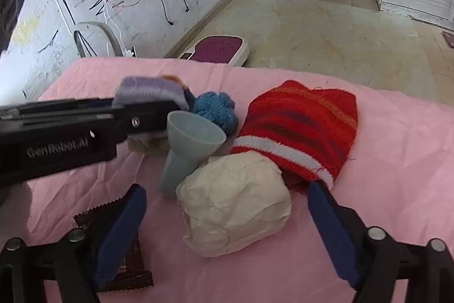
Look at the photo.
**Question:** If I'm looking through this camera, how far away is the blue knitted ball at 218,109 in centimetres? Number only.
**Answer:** 15.1

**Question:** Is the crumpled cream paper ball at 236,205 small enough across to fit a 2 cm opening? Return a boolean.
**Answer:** False

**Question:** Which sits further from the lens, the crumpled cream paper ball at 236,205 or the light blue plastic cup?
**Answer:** light blue plastic cup

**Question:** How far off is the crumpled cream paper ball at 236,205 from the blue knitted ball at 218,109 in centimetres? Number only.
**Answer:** 6.9

